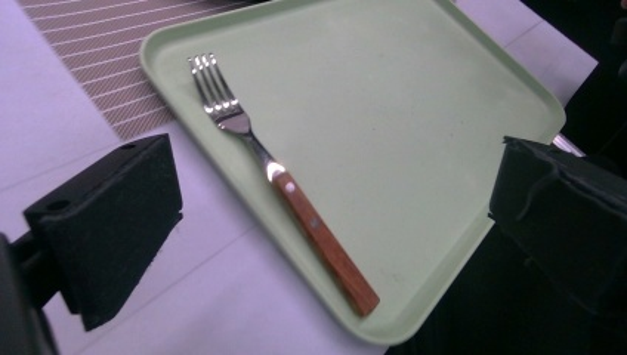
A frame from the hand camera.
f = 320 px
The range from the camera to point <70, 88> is 20.2 centimetres.
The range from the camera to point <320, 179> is 22.8 centimetres.
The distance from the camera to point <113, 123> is 20.1 centimetres.
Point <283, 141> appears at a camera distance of 23.3 centimetres.
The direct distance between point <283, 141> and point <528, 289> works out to 21.0 centimetres.
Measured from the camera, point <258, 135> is 22.9 centimetres away.
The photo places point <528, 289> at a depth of 23.4 centimetres.
